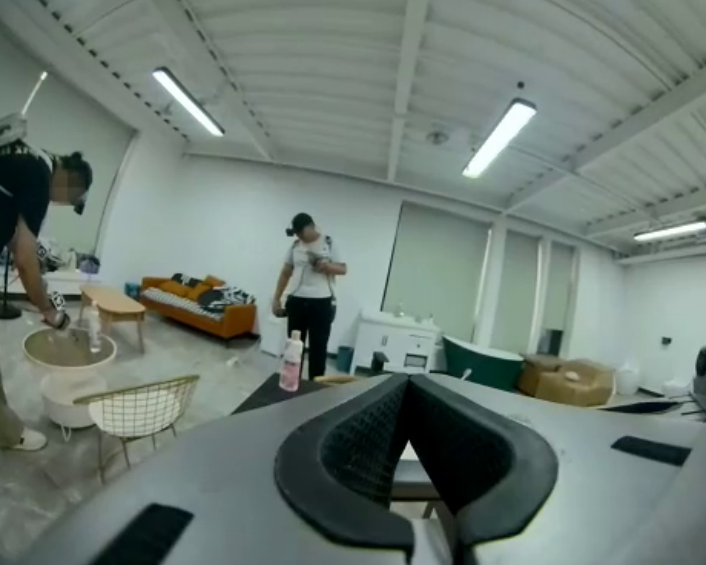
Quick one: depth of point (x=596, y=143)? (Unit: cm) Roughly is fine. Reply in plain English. That's 114 cm.
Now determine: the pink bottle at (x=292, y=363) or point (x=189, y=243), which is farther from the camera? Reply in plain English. Point (x=189, y=243), I'd say.
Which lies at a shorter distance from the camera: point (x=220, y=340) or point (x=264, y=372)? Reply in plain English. It looks like point (x=264, y=372) is nearer.
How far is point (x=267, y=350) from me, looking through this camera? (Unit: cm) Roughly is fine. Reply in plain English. That's 295 cm.
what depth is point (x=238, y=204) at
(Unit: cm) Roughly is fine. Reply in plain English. Approximately 346 cm.
